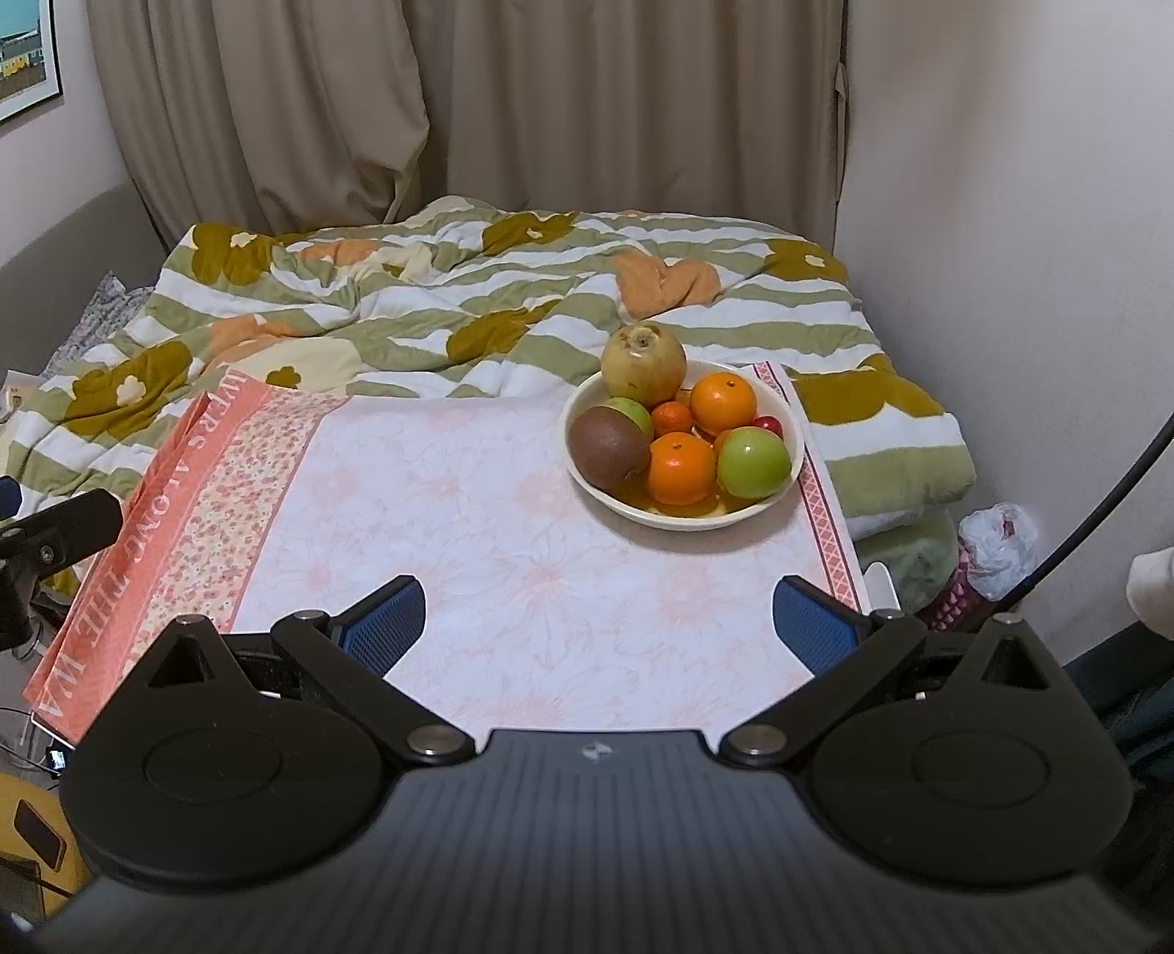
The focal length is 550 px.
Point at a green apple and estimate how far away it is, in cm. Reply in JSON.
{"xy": [754, 464], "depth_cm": 36.7}
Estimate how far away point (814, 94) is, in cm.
113.4
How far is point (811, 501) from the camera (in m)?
0.41
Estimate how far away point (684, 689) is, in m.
0.32
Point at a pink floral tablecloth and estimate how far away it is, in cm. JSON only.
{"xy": [514, 529], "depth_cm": 41.2}
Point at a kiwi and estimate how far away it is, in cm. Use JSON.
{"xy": [607, 448], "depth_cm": 38.5}
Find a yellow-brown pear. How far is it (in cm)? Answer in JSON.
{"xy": [644, 364], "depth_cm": 43.2}
